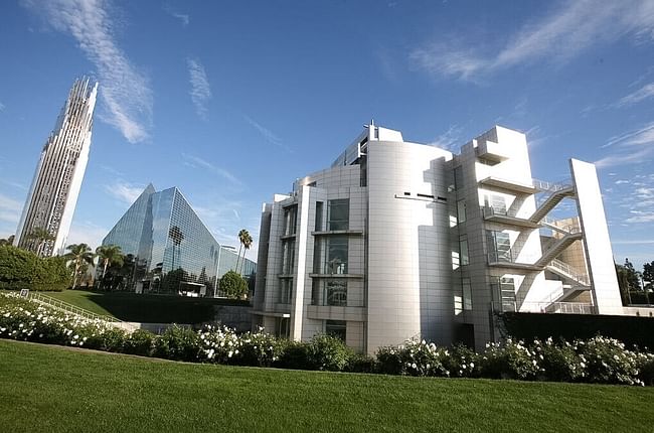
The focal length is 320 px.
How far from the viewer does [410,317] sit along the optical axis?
22891mm

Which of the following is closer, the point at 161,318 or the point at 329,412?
the point at 329,412

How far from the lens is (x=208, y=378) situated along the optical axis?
8.20m

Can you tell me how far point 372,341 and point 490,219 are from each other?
1198cm

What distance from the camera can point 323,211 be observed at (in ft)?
89.3

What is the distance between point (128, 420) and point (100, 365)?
448 centimetres

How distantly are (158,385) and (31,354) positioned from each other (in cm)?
544

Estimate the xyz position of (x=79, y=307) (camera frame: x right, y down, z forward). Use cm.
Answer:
(-2552, 941, 3356)

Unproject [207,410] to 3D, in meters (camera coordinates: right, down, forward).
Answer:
(-2.29, 3.72, 6.24)

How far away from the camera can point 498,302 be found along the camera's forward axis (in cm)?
2139

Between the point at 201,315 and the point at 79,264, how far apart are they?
1422 inches

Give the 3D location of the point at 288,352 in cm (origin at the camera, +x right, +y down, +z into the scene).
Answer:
(-136, 480, 1145)

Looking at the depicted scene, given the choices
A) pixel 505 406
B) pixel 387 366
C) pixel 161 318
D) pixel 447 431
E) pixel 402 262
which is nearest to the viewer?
pixel 447 431

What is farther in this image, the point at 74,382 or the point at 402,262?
the point at 402,262

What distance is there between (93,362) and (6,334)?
7.30m

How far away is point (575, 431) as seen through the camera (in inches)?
241

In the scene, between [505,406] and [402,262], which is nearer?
[505,406]

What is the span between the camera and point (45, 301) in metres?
32.5

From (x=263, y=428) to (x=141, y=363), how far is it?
5849 mm

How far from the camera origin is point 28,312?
13.9 m

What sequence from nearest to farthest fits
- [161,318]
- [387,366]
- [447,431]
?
[447,431], [387,366], [161,318]

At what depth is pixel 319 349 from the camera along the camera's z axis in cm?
1118

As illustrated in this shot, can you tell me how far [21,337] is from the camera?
12938 mm
